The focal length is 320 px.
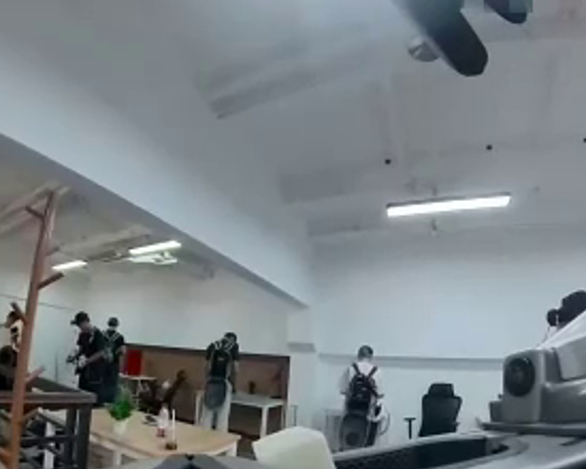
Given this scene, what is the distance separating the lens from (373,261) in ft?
15.553

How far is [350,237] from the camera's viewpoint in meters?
4.932

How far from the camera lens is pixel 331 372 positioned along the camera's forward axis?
14.137 ft

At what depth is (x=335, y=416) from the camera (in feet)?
12.724

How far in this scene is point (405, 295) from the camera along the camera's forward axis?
4481 millimetres

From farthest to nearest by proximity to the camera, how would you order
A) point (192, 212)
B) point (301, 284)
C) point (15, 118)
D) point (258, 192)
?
1. point (301, 284)
2. point (258, 192)
3. point (192, 212)
4. point (15, 118)

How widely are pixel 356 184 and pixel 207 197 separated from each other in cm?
203.3

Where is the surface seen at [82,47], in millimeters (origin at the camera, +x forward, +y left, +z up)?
(1583, 1158, 1199)

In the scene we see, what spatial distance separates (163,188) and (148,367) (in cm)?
427.0

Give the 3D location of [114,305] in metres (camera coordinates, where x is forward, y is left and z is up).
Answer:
(5.506, 3.460, -1.342)

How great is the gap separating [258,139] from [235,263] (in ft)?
4.499

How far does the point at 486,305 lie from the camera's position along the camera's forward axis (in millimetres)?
4196

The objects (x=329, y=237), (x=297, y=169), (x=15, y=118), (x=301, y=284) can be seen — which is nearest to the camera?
(x=15, y=118)

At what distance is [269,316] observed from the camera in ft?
16.037

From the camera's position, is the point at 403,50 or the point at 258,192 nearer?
the point at 403,50

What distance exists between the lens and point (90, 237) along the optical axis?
486.1cm

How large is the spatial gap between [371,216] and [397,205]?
1138mm

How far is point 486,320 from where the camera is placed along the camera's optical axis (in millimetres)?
4130

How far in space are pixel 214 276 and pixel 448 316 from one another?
3.600 m

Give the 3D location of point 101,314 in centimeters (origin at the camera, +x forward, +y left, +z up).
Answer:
(546.8, 376.6, -152.8)

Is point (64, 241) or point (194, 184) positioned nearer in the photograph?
point (194, 184)

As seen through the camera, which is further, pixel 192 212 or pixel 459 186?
pixel 459 186

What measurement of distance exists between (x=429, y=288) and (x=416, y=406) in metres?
1.544
